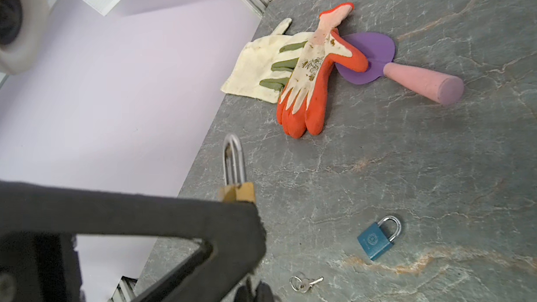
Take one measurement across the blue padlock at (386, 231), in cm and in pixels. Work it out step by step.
Actual size: about 4.3 cm
Edges: (363, 249), (400, 221)
Apparent size = sqrt((400 - 363)^2 + (249 - 221)^2) = 46 px
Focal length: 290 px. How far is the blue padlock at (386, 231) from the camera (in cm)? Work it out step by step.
Depth = focal length * actual size / apparent size = 290 * 4.3 / 46 = 27.1 cm
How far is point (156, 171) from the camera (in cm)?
65.9
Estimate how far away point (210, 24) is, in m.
0.732
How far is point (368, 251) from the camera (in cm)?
28.1
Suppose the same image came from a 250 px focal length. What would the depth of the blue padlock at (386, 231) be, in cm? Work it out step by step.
Depth = focal length * actual size / apparent size = 250 * 4.3 / 46 = 23.4 cm
